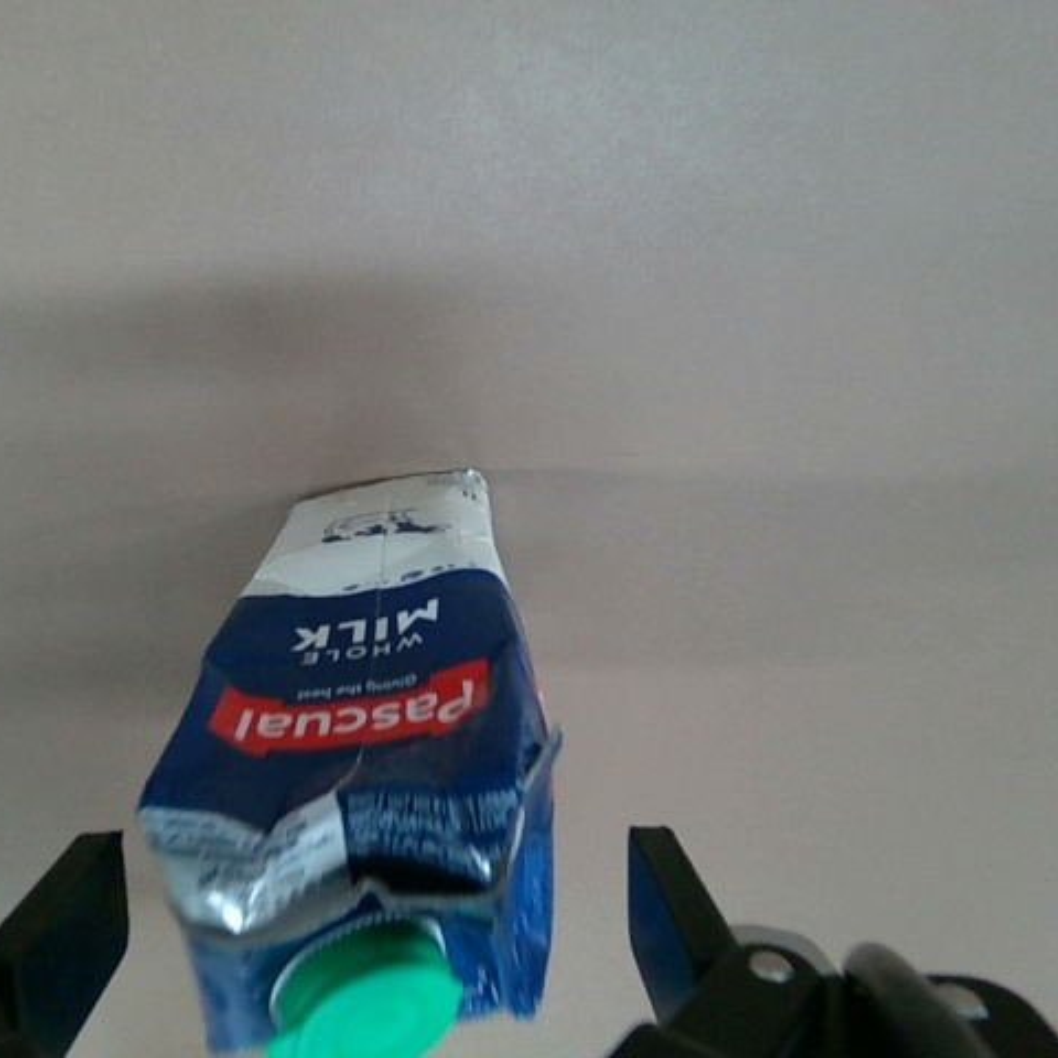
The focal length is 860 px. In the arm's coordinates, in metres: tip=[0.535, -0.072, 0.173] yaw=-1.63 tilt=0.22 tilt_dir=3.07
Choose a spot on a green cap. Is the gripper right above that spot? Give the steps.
Green cap: at (375, 992)
Spot straight below the gripper: (376, 842)
Error right in the picture ~ 0.000 m
Error up in the picture ~ -0.008 m
Picture right, in the arm's axes = (cos(yaw), sin(yaw)) = (cos(-1.63), sin(-1.63)) = (-0.059, -0.998)
Picture up, in the arm's axes = (-sin(yaw), cos(yaw)) = (0.998, -0.059)
Move = error right * picture right + error up * picture up = 0.000 * (-0.059, -0.998) + (-0.008) * (0.998, -0.059) = (-0.008, 0.000) m
Target = tip + move = (0.535, -0.072) + (-0.008, 0.000) = (0.527, -0.072) m
Distance to move = sqrt((-0.008)**2 + 0.000**2) = 0.008 m
Lined up (within 0.02 m)? 0.008 < 0.02, so yes
